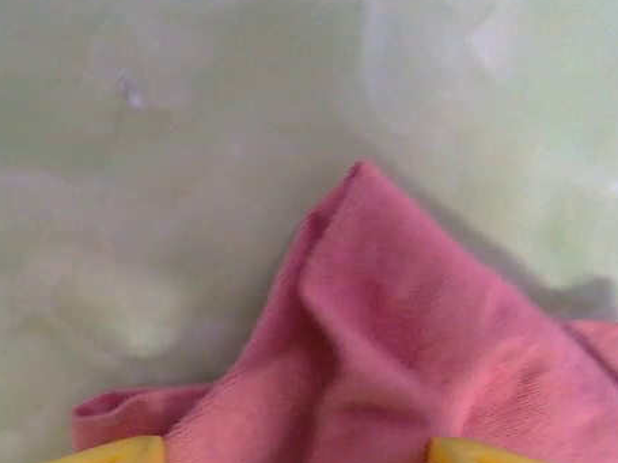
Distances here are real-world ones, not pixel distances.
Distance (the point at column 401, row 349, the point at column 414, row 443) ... 19 mm.
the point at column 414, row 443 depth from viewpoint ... 104 mm.
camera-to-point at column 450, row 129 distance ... 108 mm.
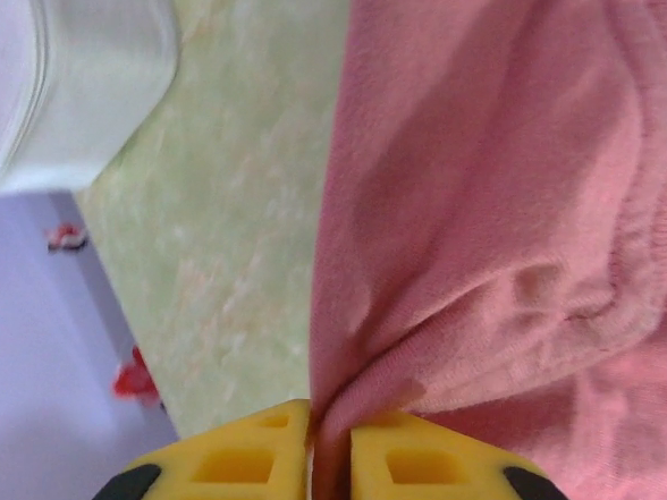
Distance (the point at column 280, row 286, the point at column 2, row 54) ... 213 mm.
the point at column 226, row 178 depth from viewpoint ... 294 mm.
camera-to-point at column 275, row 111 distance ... 259 mm.
